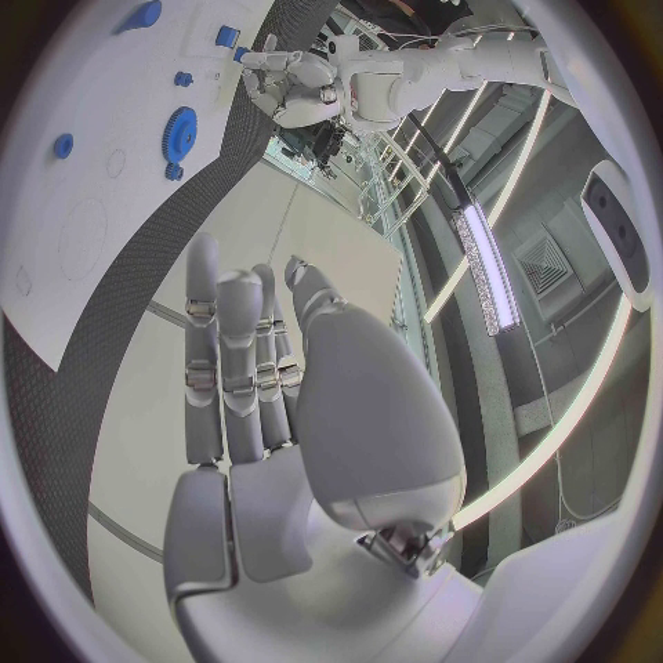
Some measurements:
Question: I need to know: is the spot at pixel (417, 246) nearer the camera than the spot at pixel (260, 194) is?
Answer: nope

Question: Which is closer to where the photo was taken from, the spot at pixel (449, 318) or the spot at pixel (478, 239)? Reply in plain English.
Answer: It's the spot at pixel (478, 239).

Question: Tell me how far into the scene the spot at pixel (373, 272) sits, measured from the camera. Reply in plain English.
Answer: Maybe 1.21 meters.

